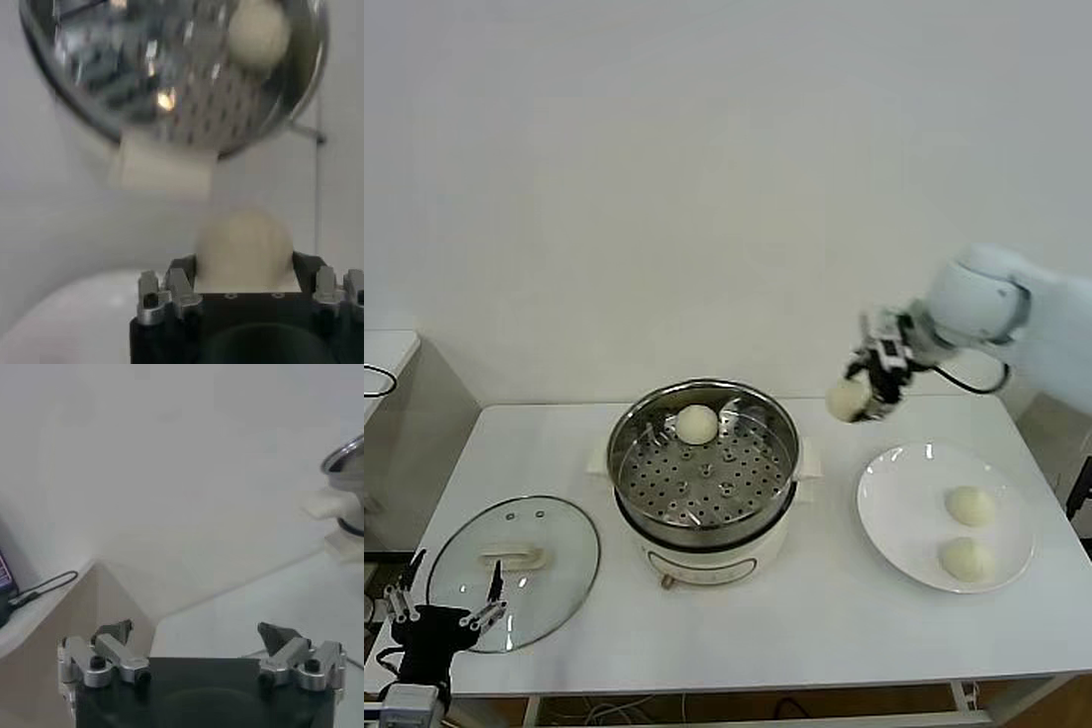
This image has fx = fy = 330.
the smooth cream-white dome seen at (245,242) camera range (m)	0.229
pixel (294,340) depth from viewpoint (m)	0.123
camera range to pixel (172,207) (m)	0.483
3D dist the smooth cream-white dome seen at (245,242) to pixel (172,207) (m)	0.260
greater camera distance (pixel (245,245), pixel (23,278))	pixel (23,278)
